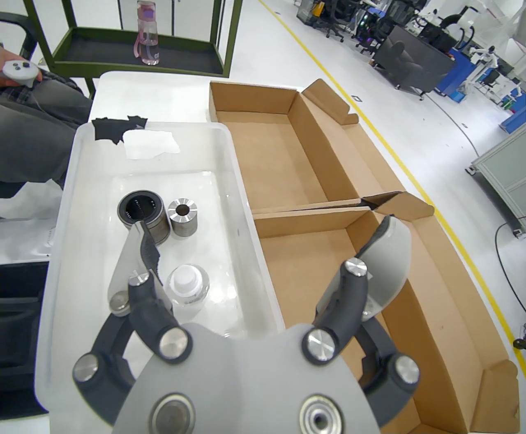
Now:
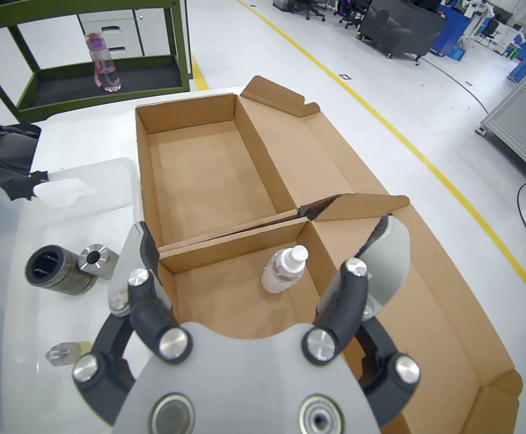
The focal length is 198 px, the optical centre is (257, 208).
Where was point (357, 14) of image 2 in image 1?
[373, 41]
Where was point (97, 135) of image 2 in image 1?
[159, 101]
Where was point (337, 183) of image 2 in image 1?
[375, 187]
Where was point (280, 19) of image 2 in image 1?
[301, 31]
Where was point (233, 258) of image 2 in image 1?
[294, 234]
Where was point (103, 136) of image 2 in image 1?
[165, 103]
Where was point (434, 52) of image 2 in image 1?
[437, 91]
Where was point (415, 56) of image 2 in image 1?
[420, 91]
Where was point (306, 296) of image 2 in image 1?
hidden
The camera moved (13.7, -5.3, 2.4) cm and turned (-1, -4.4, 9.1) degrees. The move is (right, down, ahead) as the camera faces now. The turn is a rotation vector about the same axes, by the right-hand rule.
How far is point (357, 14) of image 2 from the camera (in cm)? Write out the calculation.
Same point in image 1: (373, 41)
Lens distortion: too large to triangulate
Depth ≈ 308.8 cm
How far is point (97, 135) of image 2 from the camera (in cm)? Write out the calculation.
Same point in image 1: (159, 101)
Lens distortion: too large to triangulate
Depth ≈ 43.4 cm
